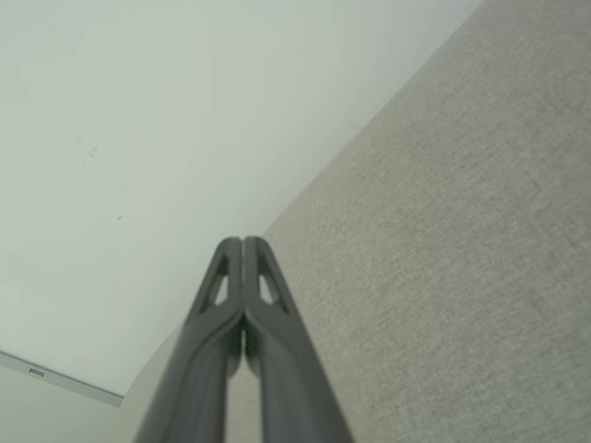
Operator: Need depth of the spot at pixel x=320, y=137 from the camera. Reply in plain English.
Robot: Along the camera's viewing axis, the spot at pixel x=320, y=137 is 0.645 metres out.
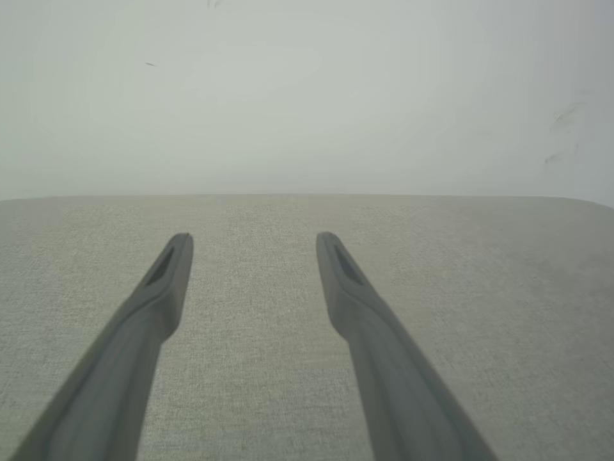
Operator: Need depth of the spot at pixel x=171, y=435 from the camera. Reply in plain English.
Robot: Along the camera's viewing axis, the spot at pixel x=171, y=435 is 0.173 metres out.
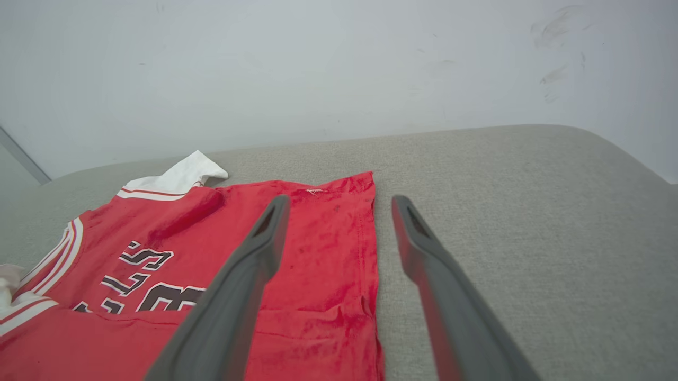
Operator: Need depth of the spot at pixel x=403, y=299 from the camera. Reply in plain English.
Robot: Along the camera's viewing axis, the spot at pixel x=403, y=299 is 0.204 metres out.
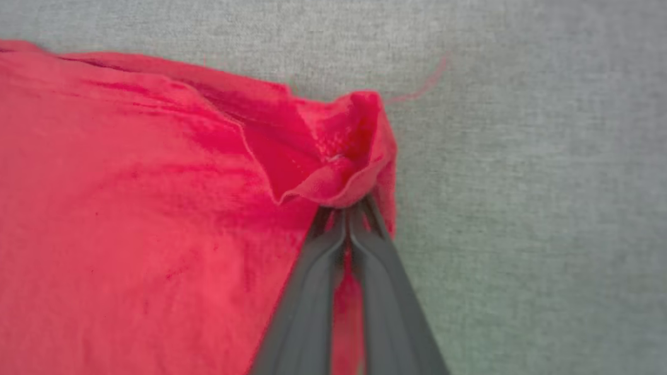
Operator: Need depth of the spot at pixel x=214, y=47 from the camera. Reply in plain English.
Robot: Along the camera's viewing axis, the spot at pixel x=214, y=47 is 0.157 metres out.
